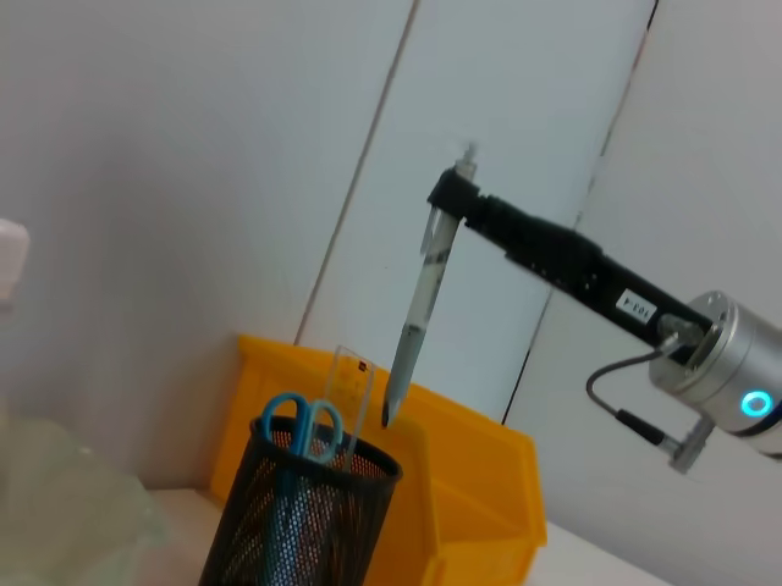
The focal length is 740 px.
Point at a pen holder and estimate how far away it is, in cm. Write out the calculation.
Pixel: (299, 519)
Edge pixels: (229, 495), (375, 544)
Apparent span = √((375 − 229)² + (544 − 495)²) = 154 px
True span ≈ 7.6 cm
Depth = focal length × true span / apparent span = 740 × 7.6 / 154 = 36.5 cm
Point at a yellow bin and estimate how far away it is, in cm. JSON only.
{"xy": [483, 495], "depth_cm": 54.4}
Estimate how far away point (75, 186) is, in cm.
43.2
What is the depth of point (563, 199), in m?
0.849
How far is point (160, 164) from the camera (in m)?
0.464
